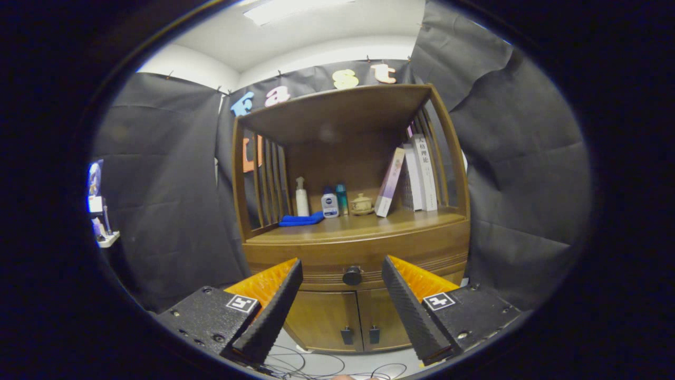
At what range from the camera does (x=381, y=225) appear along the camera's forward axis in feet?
1.302

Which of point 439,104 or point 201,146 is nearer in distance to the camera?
point 439,104

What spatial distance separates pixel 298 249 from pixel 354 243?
0.119m

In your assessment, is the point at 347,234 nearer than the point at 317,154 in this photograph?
Yes

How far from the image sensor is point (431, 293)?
0.074 metres

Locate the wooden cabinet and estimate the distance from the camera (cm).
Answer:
(295, 250), 33.3 cm

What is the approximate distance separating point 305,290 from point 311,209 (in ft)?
1.371

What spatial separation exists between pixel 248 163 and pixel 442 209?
1.136 meters

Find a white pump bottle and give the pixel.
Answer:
[301,198]

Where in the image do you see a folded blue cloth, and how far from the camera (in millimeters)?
[301, 219], 551 millimeters

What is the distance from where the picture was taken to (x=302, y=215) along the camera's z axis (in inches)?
25.09

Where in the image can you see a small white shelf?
(108,240)

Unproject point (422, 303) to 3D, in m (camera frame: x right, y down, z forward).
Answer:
(0.044, 0.070, 0.065)

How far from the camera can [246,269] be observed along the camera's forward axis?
104.0 centimetres

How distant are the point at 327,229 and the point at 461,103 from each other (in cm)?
100.5

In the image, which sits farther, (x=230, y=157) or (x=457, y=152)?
(x=230, y=157)

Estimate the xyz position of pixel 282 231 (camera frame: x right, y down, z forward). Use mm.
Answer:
(-170, 130, 456)

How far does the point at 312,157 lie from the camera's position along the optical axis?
2.274 feet

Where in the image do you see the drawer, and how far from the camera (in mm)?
(321, 264), 325 mm

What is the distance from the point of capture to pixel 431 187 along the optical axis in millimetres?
453

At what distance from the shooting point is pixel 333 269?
1.056 ft

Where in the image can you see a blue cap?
(328, 190)

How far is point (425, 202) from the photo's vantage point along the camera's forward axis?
464 mm
